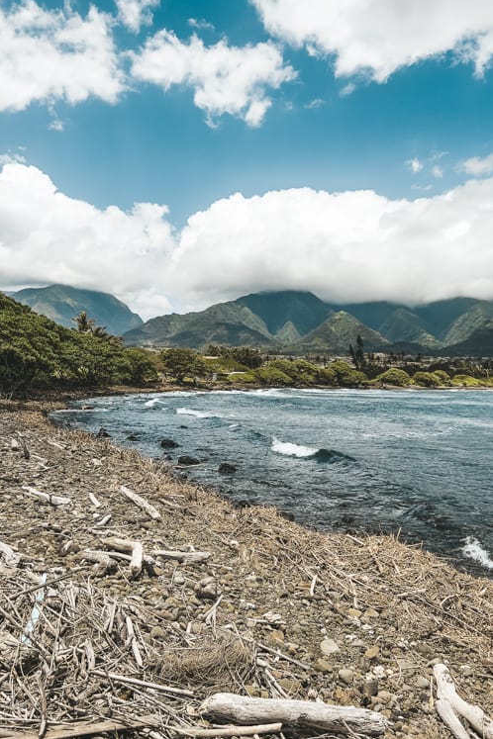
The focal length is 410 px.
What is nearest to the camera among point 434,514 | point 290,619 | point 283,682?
point 283,682

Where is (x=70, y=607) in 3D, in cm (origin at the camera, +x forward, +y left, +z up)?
(596, 257, -351)

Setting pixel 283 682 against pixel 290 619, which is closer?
pixel 283 682

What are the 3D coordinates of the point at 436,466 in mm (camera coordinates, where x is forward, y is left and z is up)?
(26637, -12405, -6396)

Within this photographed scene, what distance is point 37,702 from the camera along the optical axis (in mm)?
4295

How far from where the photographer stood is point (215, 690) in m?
4.96

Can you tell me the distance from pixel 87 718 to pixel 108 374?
76.9 meters

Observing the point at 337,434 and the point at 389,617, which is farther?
the point at 337,434

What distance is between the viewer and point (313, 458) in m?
27.8

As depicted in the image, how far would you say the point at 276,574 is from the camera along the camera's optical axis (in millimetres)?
9068

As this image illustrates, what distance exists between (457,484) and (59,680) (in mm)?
22339

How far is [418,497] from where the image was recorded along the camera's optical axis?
1950 centimetres

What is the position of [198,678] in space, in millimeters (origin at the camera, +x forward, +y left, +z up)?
(5119, 604, -3894)

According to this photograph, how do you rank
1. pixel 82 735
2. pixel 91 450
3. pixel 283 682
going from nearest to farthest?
pixel 82 735 < pixel 283 682 < pixel 91 450

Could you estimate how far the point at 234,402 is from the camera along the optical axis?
77871 mm

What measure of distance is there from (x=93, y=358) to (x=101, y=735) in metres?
69.3

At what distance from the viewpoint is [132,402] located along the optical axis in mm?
65997

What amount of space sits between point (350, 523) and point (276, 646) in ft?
32.2

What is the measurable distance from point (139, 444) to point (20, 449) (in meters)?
13.0

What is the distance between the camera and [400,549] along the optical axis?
11466 millimetres

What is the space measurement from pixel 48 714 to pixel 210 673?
1905 millimetres

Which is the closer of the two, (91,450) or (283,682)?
(283,682)

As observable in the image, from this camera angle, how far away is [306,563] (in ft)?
32.1
